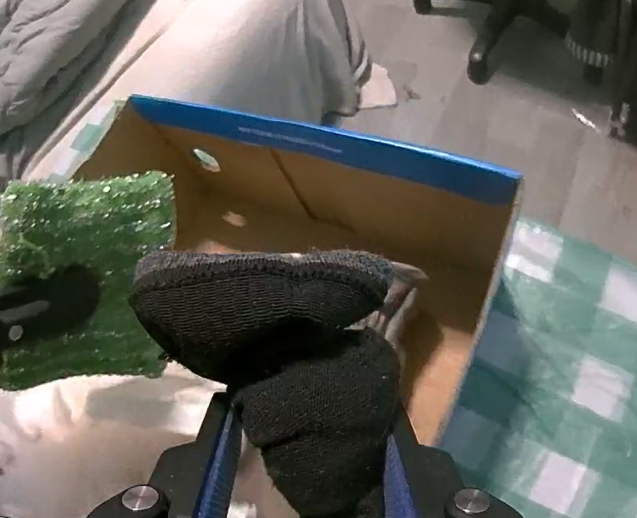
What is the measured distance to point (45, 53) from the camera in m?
0.748

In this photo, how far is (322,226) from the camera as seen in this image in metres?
0.310

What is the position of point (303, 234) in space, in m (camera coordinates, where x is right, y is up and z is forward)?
(-0.010, 0.016, 0.314)

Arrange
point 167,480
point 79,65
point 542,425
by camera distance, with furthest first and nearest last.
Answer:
point 79,65 → point 542,425 → point 167,480

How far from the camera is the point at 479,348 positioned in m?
0.261

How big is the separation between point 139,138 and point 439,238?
7.50 inches

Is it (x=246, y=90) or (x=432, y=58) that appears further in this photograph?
(x=432, y=58)

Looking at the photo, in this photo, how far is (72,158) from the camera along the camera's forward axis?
0.421 meters

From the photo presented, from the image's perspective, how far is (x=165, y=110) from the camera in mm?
256

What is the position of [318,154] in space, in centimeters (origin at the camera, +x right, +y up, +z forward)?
(0.0, 5.0, 22.8)

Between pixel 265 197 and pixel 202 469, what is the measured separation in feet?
0.794

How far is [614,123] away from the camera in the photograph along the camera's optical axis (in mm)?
1006

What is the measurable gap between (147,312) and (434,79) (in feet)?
4.182

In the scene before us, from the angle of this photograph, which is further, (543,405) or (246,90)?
(246,90)

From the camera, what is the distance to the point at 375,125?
1208 millimetres

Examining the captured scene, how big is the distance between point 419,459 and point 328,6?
111.4 cm

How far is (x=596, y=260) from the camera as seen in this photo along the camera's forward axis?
25.9cm

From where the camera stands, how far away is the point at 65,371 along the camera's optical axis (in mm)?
159

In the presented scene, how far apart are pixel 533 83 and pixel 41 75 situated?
45.76 inches

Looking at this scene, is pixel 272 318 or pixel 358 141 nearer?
pixel 272 318

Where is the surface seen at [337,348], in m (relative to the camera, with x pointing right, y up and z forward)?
(0.004, -0.020, 0.110)

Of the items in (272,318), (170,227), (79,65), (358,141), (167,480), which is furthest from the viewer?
(79,65)

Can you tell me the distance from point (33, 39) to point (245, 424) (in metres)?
0.961
